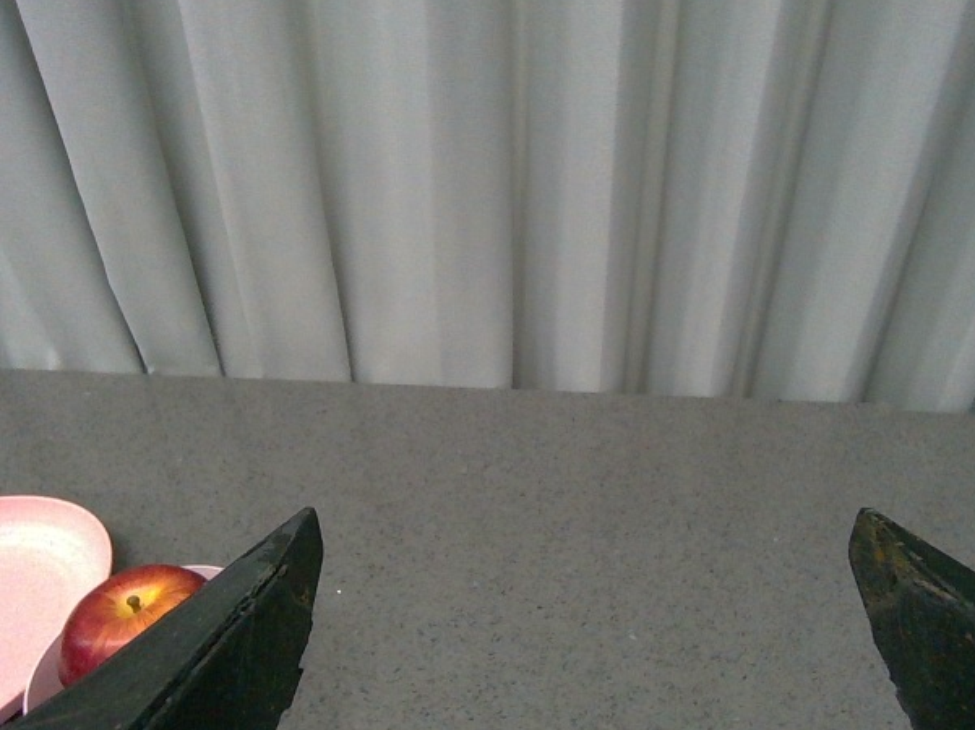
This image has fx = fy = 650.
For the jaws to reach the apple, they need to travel 20.6 cm to the left, 19.1 cm down and 15.0 cm forward.
